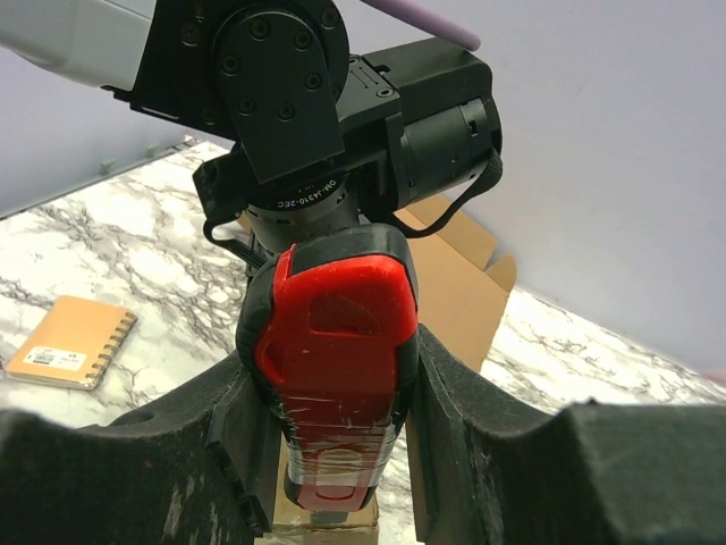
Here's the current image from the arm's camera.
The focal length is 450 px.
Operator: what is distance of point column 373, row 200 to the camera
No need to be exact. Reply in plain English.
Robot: Roughly 232 mm.
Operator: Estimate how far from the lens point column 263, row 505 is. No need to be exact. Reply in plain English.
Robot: It's about 99 mm away.
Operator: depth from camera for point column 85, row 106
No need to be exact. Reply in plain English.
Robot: 675 mm, roughly.
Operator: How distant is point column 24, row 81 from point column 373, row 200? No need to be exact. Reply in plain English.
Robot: Looks like 611 mm.
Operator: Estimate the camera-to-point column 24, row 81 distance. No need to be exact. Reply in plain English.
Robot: 578 mm or so.
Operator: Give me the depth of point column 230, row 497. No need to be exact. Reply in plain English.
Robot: I'd estimate 78 mm.
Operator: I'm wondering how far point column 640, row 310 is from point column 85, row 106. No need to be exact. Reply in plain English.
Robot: Roughly 949 mm in a straight line.
